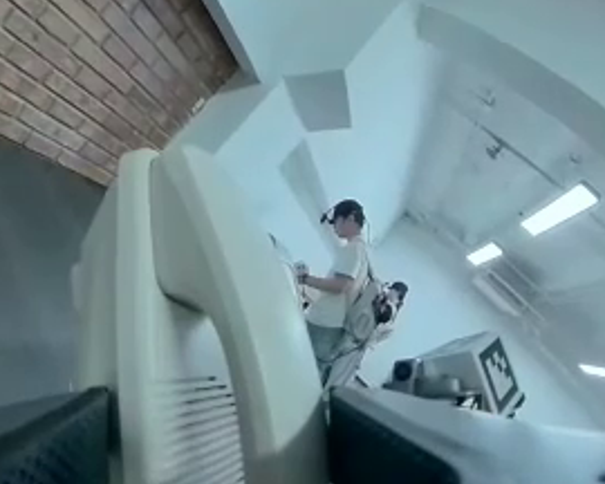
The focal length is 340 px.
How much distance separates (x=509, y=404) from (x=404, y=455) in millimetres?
263

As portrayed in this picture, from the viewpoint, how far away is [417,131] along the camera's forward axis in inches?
128.96

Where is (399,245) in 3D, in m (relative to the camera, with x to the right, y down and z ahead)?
(1.602, 0.060, 5.700)

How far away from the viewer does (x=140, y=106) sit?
3.104ft

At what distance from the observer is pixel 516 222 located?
155.44 inches

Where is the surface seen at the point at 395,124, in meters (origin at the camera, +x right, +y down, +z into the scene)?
(0.735, -0.887, 2.577)

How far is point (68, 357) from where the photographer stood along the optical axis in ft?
1.175

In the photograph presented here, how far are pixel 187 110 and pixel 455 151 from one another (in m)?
3.307

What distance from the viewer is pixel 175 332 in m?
0.089

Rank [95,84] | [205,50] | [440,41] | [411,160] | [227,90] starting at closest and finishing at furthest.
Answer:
[95,84]
[205,50]
[227,90]
[440,41]
[411,160]

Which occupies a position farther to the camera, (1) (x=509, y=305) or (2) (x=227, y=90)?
(1) (x=509, y=305)

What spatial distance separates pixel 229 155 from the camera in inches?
46.80

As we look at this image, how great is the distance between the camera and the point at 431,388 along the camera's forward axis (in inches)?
10.73

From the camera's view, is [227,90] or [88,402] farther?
[227,90]

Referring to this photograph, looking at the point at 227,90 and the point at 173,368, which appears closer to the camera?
the point at 173,368

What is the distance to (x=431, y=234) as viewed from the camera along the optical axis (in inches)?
222.33

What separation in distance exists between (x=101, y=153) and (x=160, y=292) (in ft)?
3.551

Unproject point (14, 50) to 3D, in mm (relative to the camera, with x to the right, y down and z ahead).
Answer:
(-641, -454, 532)

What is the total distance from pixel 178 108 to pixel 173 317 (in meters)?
1.173

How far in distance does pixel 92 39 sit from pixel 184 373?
95.3cm

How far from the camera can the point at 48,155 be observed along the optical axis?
0.782m

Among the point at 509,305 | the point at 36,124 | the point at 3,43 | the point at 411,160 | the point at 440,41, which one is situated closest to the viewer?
the point at 3,43

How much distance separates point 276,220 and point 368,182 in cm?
101.1
